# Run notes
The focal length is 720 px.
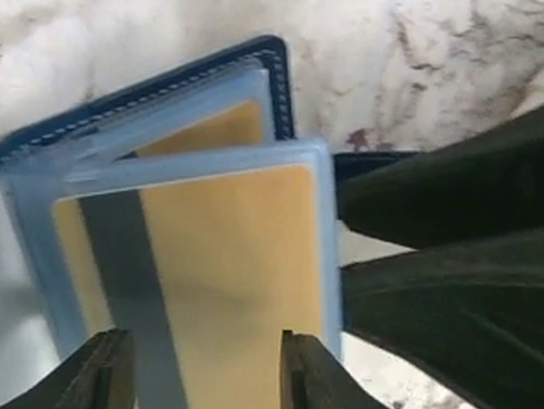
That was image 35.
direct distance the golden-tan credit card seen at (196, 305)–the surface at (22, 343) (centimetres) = 4.1
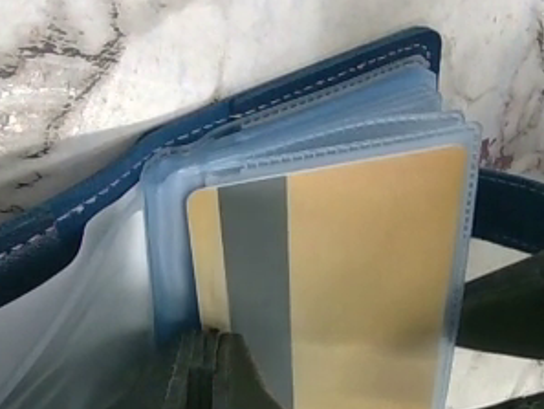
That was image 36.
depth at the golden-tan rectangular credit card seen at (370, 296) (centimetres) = 15.1
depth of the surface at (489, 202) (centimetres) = 18.7
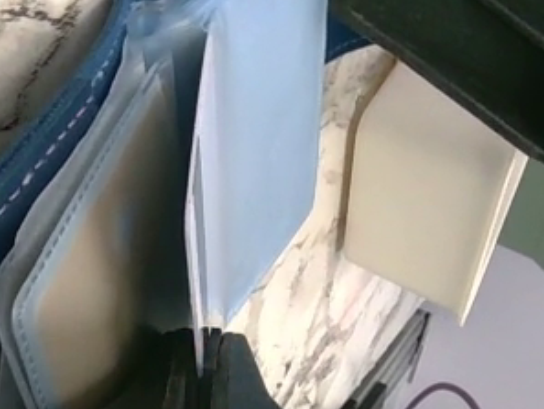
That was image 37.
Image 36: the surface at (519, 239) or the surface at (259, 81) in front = surface at (259, 81)
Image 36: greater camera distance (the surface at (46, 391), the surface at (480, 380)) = surface at (480, 380)
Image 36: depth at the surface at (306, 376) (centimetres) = 15.7
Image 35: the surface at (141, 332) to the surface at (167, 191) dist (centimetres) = 3.6
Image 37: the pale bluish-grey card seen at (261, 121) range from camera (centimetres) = 16.7
